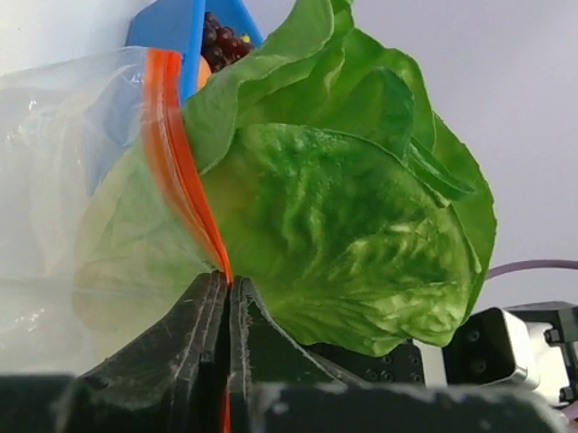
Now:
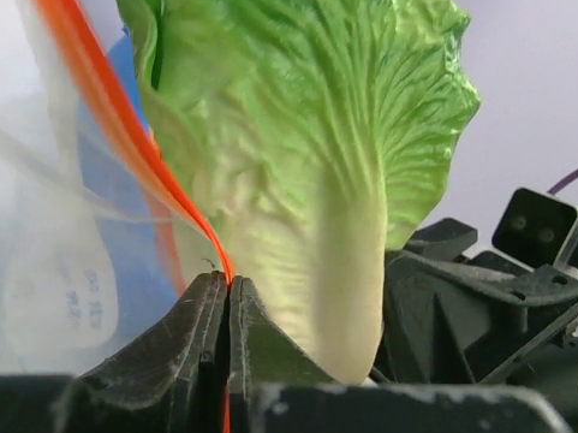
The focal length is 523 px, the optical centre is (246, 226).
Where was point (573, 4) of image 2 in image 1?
out of view
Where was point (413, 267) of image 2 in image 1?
moved
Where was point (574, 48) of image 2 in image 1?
out of view
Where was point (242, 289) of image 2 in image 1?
on the gripper
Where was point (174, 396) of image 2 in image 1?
on the gripper
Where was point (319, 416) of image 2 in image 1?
on the gripper
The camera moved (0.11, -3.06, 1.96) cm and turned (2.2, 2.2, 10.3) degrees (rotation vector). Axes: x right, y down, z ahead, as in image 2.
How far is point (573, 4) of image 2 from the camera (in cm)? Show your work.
Match in image 1: out of view, so can't triangulate
Estimated depth ≈ 68.8 cm
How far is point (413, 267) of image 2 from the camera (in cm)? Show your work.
Match in image 1: it moved, so can't triangulate
Estimated depth ≈ 21.4 cm
